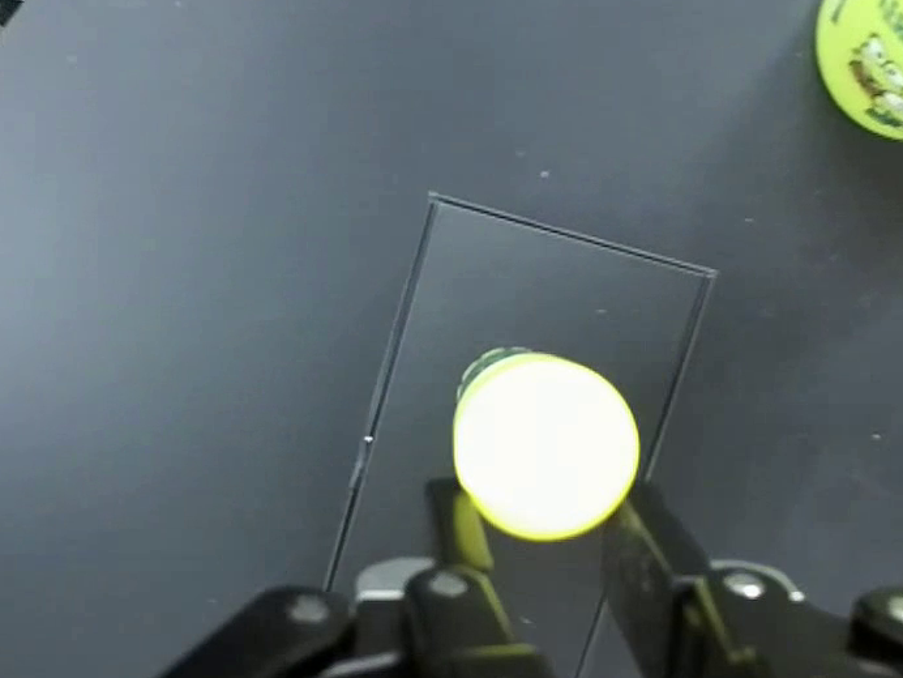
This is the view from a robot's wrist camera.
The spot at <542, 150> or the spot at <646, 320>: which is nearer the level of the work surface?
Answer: It's the spot at <542, 150>.
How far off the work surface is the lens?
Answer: It's 417 mm up.
